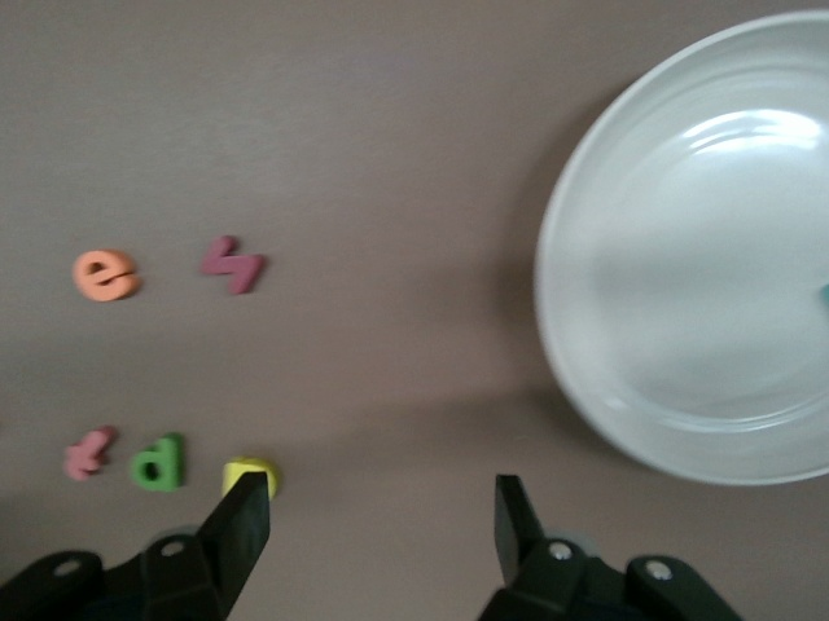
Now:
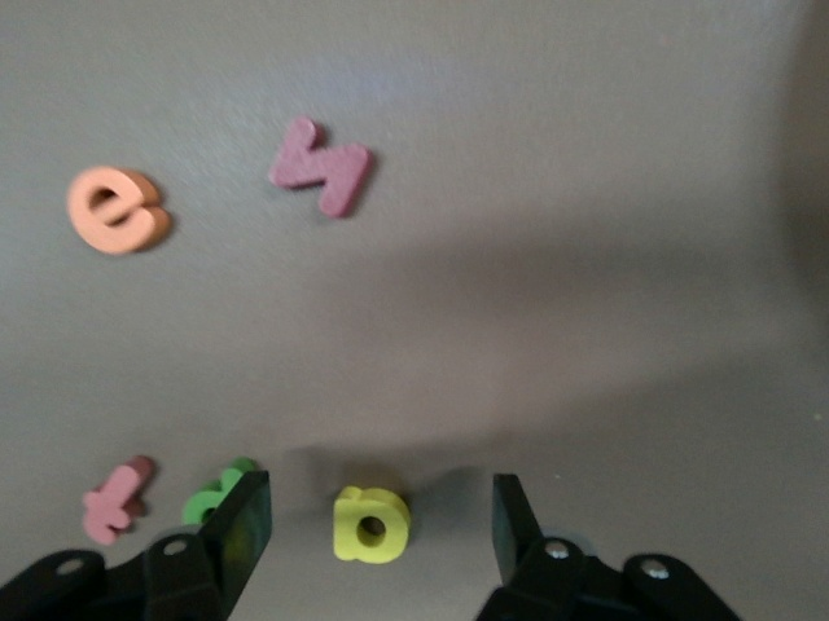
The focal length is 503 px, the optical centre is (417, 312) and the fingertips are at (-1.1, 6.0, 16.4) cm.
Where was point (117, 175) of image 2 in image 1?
[107, 255]
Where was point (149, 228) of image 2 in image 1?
[124, 287]
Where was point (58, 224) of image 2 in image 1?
[65, 278]
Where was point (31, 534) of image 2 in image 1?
[26, 470]
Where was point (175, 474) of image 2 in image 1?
[128, 438]
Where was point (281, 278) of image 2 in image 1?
[204, 325]
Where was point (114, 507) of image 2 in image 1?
[86, 457]
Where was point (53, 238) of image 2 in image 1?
[61, 286]
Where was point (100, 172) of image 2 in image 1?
[96, 253]
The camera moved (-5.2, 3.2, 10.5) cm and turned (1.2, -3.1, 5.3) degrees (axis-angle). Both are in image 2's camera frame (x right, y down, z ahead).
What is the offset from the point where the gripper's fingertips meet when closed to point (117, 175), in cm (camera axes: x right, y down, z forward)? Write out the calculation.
In image 1: (107, 255)
Lens distortion: small
Corrected for the turn = (107, 255) rotated by (-1.2, 3.1, -5.3) degrees = (141, 294)
Disparity in y = 294 − 175 = 119 px
Pixels from centre = 294 − 312 = -18 px
Depth = (focal length × move down − pixels from centre × move ahead) / disparity = (503 × 3.2 − (-18) × 10.5) / 119 = (1609.6 − (-189)) / 119 = 1798.6 / 119 = 15.1 cm
Right of the camera = (x − centre x) × depth / focal length = (117 − 417) × 15.1 / 503 = -9.0 cm
Down from the camera = (y − centre y) × depth / focal length = (175 − 312) × 15.1 / 503 = -4.1 cm
Offset = (right, down, depth) − fingertips = (-9.0, -4.1, 15.1) − (-1.1, 6.0, 16.4) = (-7.9, -10.1, -1.3) cm
If I closed now, would that point be between the fingertips? no
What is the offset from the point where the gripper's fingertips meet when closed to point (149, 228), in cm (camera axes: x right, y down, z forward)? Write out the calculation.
In image 1: (124, 287)
Lens distortion: small
Corrected for the turn = (124, 287) rotated by (-1.2, 3.1, -5.3) degrees = (159, 323)
Disparity in y = 323 − 228 = 95 px
Pixels from centre = 323 − 312 = 11 px
Depth = (focal length × move down − pixels from centre × move ahead) / disparity = (503 × 3.2 − 11 × 10.5) / 95 = (1609.6 − 115.5) / 95 = 1494.1 / 95 = 15.7 cm
Right of the camera ≈ -8.5 cm
Down from the camera ≈ -2.7 cm
Offset = (right, down, depth) − fingertips = (-8.5, -2.7, 15.7) − (-1.1, 6.0, 16.4) = (-7.4, -8.7, -0.7) cm
If I closed now, would that point be between the fingertips? no
